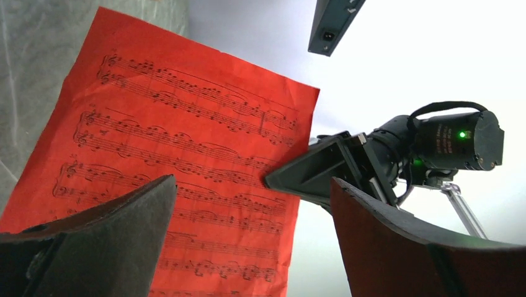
> how much to nudge the hand left or right for the page @ (186, 174)
Left 2.2 inches
> The page @ (186, 174) — how far ahead of the fingertips along the approach axis?
1.6 inches
